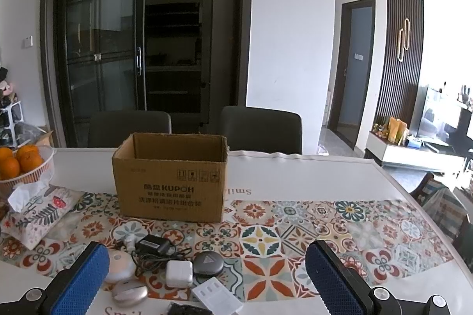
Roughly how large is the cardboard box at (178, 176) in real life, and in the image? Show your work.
Physical size ≈ 22.8 cm
Edge pixels: (113, 174), (225, 179)
Size in the image = sqrt((225 - 113)^2 + (179 - 174)^2) = 112 px
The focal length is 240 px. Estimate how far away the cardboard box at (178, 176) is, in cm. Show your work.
Depth = focal length * physical size / size in the image = 240 * 22.8 / 112 = 48.9 cm
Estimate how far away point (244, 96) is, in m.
1.559
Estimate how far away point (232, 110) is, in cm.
101.9
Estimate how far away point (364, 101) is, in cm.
250.1
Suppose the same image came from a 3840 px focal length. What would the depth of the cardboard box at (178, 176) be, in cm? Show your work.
Depth = focal length * physical size / size in the image = 3840 * 22.8 / 112 = 781.7 cm
